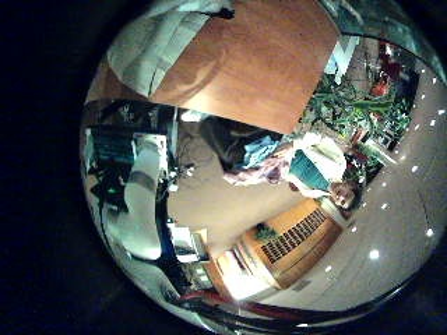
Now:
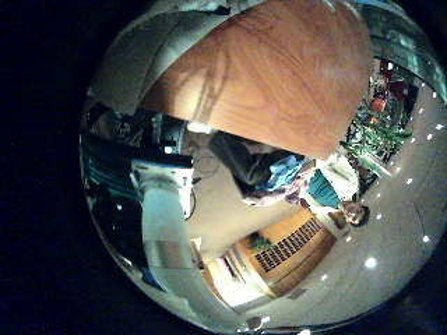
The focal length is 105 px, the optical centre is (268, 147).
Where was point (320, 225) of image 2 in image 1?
[326, 215]
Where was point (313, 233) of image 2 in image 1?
[319, 224]
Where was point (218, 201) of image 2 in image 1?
[218, 190]
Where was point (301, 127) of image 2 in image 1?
[226, 97]
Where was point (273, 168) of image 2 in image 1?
[247, 146]
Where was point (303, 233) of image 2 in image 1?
[309, 224]
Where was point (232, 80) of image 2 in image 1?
[170, 80]
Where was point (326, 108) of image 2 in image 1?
[252, 79]
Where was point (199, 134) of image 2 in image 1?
[191, 124]
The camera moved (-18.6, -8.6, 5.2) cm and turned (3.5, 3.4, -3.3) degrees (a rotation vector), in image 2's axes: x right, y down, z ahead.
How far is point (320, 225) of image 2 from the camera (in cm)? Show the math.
Match in image 1: (326, 215)
Lens distortion: too large to triangulate
Depth by eye ≈ 425.6 cm
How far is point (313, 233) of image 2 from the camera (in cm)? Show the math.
Match in image 1: (319, 224)
Lens distortion: too large to triangulate
Depth by eye ≈ 392.7 cm
